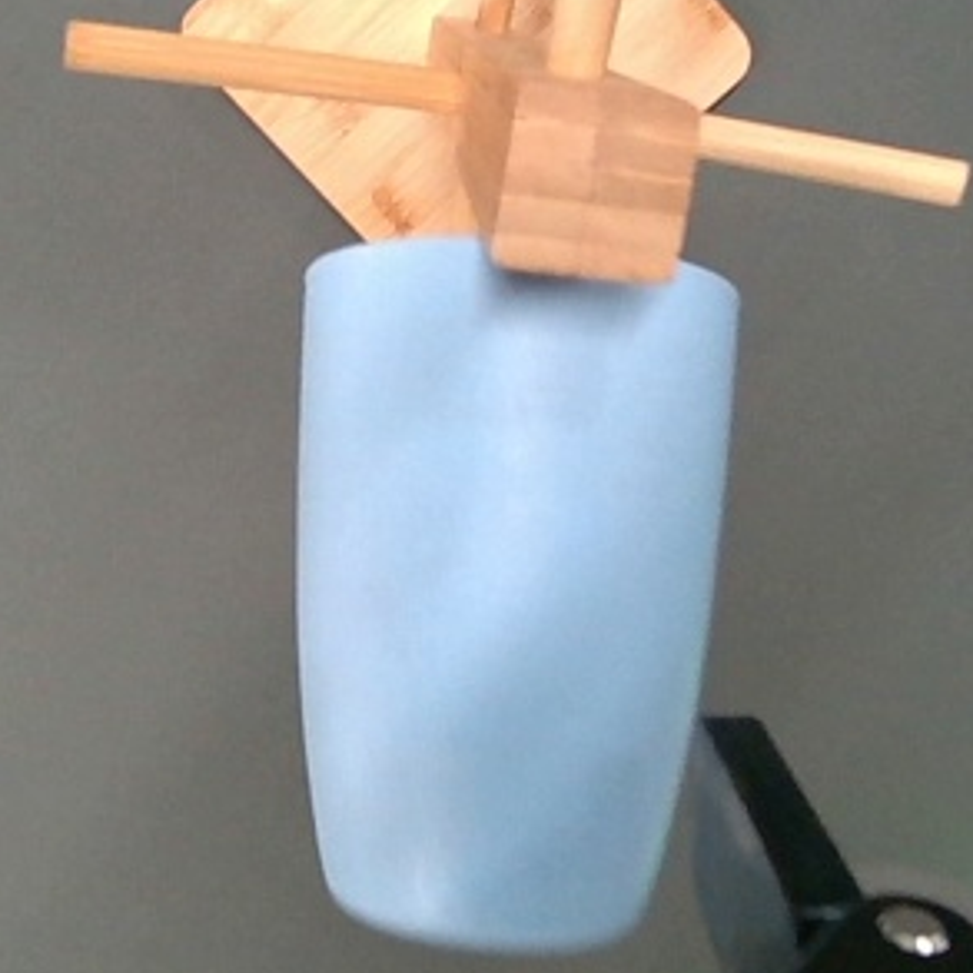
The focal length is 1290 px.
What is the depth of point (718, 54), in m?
0.504
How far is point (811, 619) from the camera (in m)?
0.565
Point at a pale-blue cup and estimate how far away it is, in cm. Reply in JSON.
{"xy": [513, 436], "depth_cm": 19.1}
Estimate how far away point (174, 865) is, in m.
0.592
